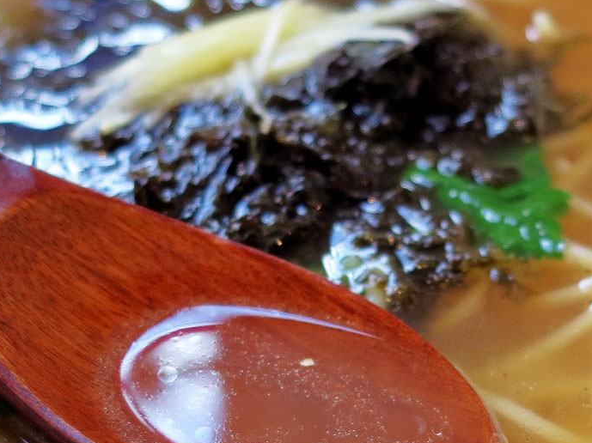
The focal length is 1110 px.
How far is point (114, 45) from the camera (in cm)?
26.1
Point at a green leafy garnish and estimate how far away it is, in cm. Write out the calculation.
Position in the image: (508, 205)
Edge pixels: (409, 167), (559, 226)
Apparent span = √((559 - 409)² + (226 - 167)²) = 161 px
True span ≈ 3.2 cm
Depth = focal length × true span / apparent span = 1110 × 3.2 / 161 = 22.1 cm
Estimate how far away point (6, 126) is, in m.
0.237
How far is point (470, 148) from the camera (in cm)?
23.4
